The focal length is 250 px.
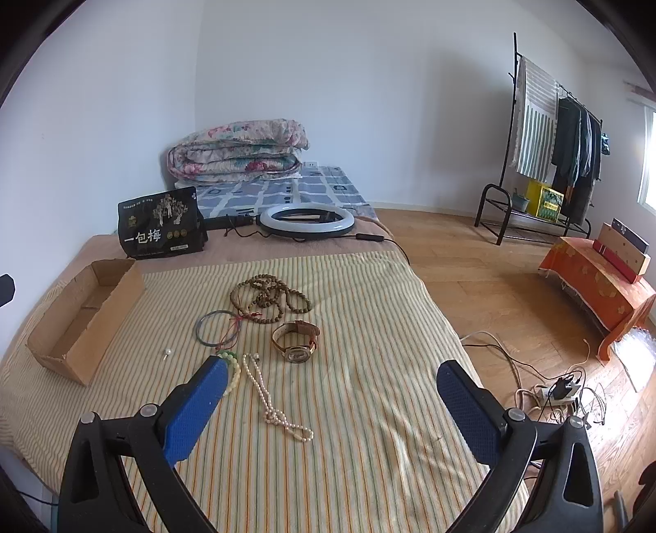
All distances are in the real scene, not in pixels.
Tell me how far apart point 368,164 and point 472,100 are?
1045 millimetres

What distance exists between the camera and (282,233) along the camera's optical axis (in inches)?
22.70

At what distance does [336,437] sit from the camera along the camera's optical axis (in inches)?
8.98

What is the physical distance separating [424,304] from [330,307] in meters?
0.17

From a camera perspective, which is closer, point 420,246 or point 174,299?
point 174,299

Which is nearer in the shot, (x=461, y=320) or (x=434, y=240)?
(x=461, y=320)

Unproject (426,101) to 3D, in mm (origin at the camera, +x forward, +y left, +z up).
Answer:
(1356, -690, 1313)

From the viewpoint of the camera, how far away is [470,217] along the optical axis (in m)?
1.90

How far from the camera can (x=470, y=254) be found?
1.33 meters

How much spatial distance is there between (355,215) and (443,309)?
0.50m

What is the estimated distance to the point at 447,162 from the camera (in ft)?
5.39

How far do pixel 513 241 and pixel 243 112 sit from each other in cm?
219.5

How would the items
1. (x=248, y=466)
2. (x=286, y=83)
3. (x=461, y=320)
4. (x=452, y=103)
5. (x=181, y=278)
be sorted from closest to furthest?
(x=248, y=466) < (x=181, y=278) < (x=461, y=320) < (x=286, y=83) < (x=452, y=103)

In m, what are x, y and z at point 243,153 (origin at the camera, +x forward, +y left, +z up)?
(1.089, 0.431, 0.660)

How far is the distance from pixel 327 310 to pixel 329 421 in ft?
0.60

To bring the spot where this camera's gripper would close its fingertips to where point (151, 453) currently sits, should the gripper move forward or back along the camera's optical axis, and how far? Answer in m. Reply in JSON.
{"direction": "back", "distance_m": 0.086}

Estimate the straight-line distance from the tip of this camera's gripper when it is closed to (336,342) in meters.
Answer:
0.21

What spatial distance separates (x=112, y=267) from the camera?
381 mm

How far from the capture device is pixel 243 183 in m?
1.15

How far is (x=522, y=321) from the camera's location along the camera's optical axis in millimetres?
854

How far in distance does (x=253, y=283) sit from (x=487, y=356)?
77.0 centimetres

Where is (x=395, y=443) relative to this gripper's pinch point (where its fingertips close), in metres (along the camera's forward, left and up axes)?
(0.092, -0.068, -0.129)

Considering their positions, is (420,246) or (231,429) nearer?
(231,429)

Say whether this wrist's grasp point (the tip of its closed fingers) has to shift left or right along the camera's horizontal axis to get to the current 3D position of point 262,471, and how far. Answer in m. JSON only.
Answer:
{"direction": "left", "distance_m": 0.067}

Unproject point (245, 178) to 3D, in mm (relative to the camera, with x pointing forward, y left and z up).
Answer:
(1162, 430, 547)

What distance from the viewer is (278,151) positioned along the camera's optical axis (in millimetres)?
1104

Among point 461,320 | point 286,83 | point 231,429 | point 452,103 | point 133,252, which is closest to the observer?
point 231,429
